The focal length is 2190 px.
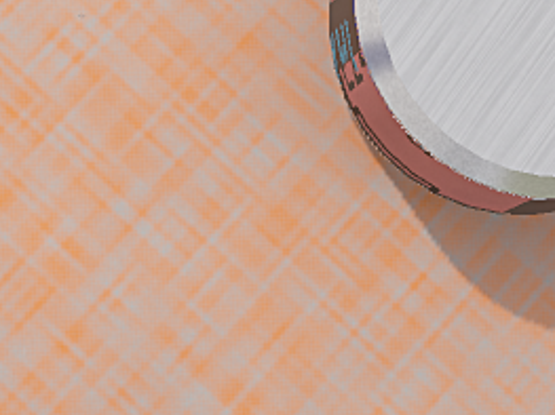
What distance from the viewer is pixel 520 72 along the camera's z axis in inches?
18.42

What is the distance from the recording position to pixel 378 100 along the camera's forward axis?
470 millimetres

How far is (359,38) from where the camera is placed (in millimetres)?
467

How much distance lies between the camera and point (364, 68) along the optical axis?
470 mm
